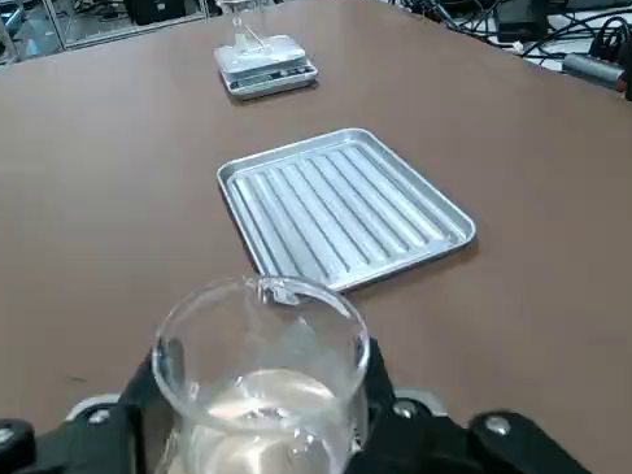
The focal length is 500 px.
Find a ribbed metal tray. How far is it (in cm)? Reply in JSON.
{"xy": [330, 211], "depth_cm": 51.8}
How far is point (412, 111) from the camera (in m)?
0.696
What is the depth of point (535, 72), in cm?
75.4
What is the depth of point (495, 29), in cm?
95.3
